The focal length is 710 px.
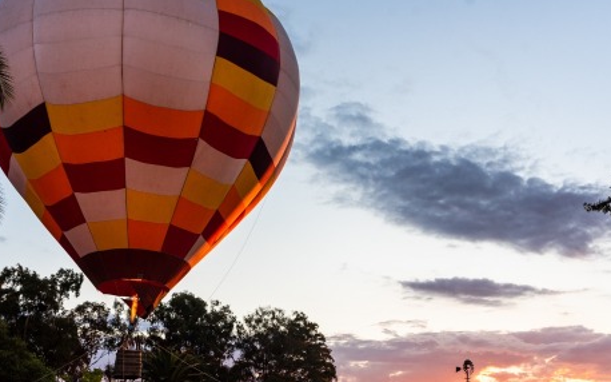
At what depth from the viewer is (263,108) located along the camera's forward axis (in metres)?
20.0

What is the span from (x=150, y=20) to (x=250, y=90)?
10.3ft

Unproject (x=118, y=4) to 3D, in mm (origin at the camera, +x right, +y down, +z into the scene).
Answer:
(-4811, -4776, 18448)

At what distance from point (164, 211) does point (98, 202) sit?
1.69 metres

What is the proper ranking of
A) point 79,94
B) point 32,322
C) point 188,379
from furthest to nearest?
point 32,322 > point 188,379 > point 79,94

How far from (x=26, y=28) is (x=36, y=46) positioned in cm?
70

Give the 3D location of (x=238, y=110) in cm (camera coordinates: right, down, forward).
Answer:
(-182, -218, 1923)

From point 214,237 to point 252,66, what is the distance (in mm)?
4975

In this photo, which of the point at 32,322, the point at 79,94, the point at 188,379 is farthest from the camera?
the point at 32,322

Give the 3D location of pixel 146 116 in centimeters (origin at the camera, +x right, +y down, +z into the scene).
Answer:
(-404, -188, 1812)

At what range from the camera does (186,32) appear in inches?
737

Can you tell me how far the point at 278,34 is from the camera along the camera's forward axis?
21714 mm

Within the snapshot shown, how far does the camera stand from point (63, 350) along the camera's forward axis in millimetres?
68501

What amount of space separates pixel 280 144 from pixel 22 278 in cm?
5482

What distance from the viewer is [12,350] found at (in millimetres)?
46833

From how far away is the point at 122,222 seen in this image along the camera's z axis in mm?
18396

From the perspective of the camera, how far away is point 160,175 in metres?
18.5

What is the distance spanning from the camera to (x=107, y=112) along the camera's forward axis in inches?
709

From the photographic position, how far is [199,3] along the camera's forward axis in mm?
19316

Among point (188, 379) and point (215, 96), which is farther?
point (188, 379)

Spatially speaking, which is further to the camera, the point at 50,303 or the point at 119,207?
the point at 50,303

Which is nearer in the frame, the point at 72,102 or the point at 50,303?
the point at 72,102

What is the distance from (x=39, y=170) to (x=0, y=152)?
1.80 m
